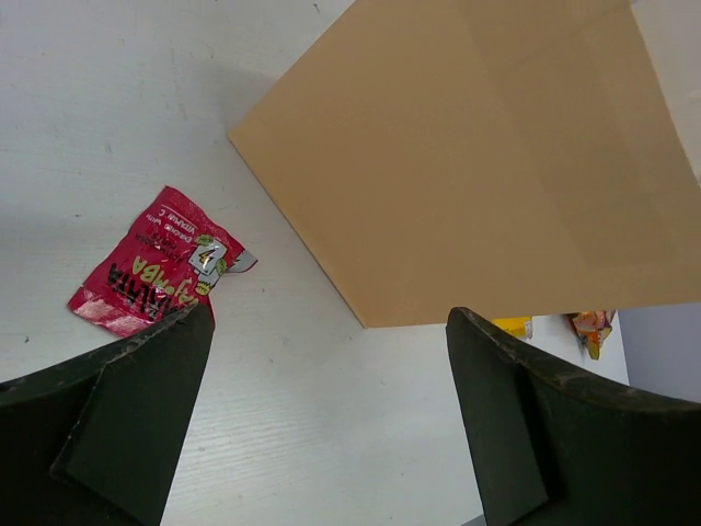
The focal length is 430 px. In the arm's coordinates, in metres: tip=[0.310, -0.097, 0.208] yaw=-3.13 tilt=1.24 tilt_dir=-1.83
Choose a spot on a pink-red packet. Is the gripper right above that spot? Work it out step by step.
Pink-red packet: at (173, 254)
Spot straight below the gripper: (168, 347)
Gap right in the image ≈ -0.006 m
Gap up in the image ≈ 0.063 m
Image right, in the arm's axes = (cos(yaw), sin(yaw)) = (cos(-3.13), sin(-3.13)) = (-1.000, -0.012)
Image up, in the arm's axes = (-sin(yaw), cos(yaw)) = (0.012, -1.000)
Move = gap right × image right + gap up × image up = -0.006 × (-1.000, -0.012) + 0.063 × (0.012, -1.000) = (0.007, -0.063) m
Target = tip + move = (0.310, -0.097) + (0.007, -0.063) = (0.317, -0.160) m
Length of the move = √(0.007² + (-0.063)²) = 0.063 m
Lined up (within 0.02 m)? 0.063 ≥ 0.02, so no
